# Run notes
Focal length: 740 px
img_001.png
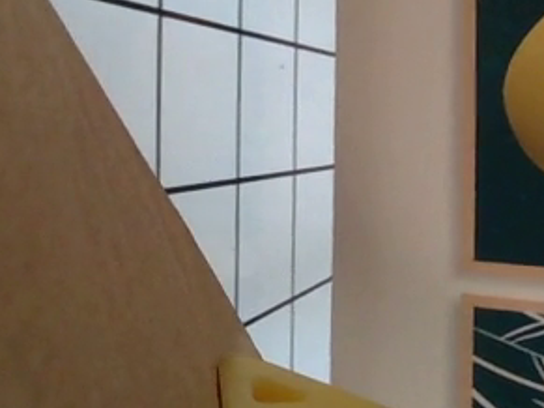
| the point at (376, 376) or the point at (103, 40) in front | the point at (103, 40) |
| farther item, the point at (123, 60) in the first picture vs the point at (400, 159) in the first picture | the point at (400, 159) in the first picture |
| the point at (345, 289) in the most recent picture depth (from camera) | 71.5 cm |
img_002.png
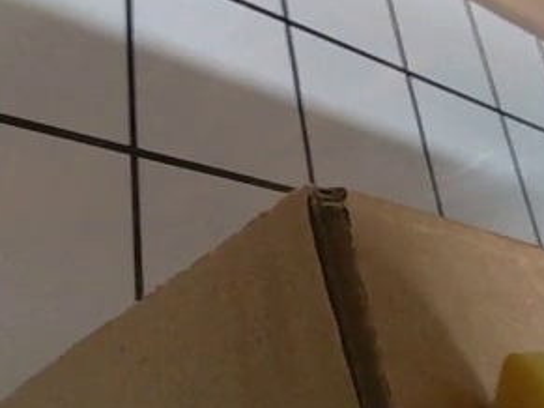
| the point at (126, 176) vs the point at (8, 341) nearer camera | the point at (8, 341) |
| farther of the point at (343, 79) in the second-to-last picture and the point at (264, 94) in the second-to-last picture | the point at (343, 79) in the second-to-last picture |
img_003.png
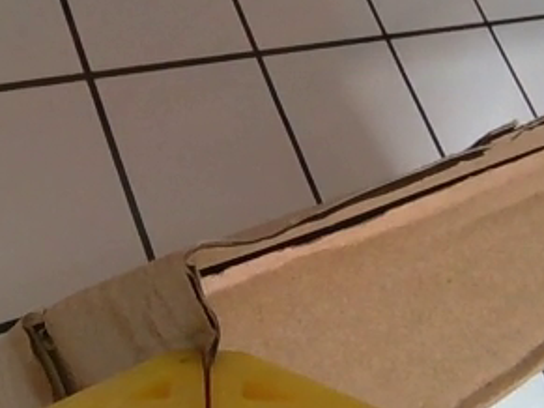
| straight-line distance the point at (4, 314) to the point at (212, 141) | 13.0 cm |
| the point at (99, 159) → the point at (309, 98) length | 13.0 cm |
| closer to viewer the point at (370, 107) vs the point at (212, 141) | the point at (212, 141) |
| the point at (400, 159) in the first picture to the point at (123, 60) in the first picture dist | 40.3 cm |
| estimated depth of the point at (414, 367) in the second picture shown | 9.4 cm |
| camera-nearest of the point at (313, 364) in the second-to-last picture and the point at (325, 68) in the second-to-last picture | the point at (313, 364) in the second-to-last picture |
